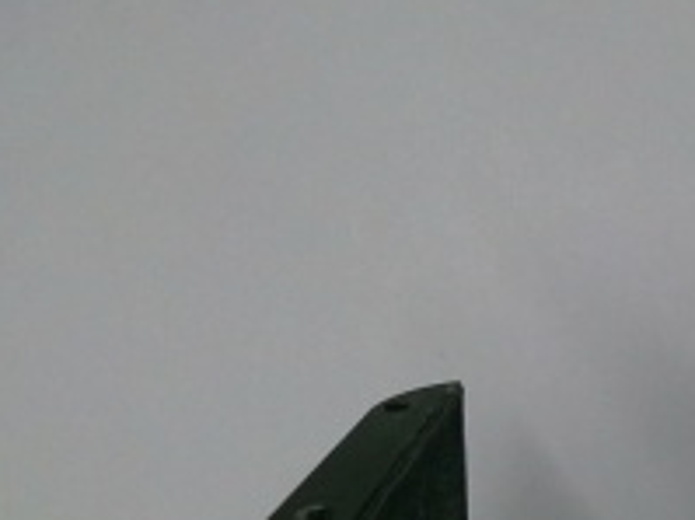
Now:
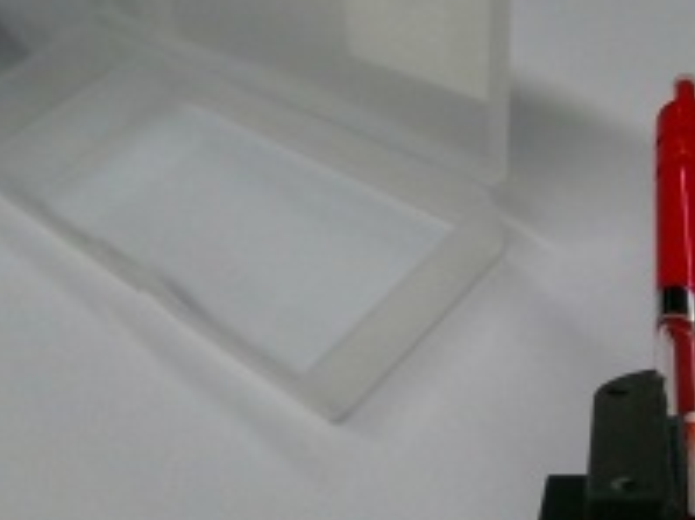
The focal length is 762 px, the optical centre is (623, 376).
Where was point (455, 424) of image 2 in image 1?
[654, 358]
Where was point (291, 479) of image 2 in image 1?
hidden
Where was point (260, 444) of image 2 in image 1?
[387, 341]
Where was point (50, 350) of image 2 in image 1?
[129, 179]
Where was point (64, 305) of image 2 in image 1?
[152, 128]
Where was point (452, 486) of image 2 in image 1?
[647, 441]
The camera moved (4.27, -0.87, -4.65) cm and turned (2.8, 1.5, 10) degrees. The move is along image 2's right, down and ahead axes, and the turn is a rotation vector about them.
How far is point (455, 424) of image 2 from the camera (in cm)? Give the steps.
Match in image 1: (654, 358)
Lens distortion: small
With the camera's turn undone = (654, 358) rotated by (-2.8, -1.5, -10) degrees = (634, 392)
Parallax in x = 634 − 455 = 179 px
Pixels from centre = 634 − 623 = 11 px
Depth = (focal length × move right − pixels from centre × move ahead) / parallax = (762 × 4.27 − 11 × (-4.65)) / 179 = (3253.74 − (-51.15)) / 179 = 3304.89 / 179 = 18.5 cm
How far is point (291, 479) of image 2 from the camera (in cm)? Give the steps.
Match in image 1: hidden, so can't triangulate
Estimated depth ≈ 18.3 cm
